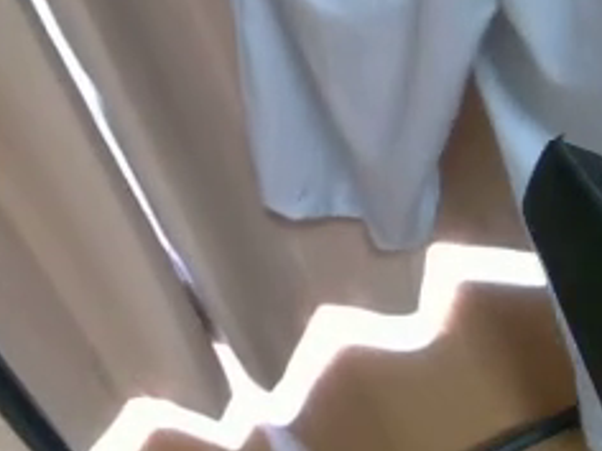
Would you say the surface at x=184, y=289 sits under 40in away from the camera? Yep.
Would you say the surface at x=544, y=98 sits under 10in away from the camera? Nope.
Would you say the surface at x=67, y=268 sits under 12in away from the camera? Nope.
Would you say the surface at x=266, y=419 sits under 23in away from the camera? Nope.
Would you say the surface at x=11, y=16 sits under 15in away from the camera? Nope.
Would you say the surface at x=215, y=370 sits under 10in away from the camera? Nope.
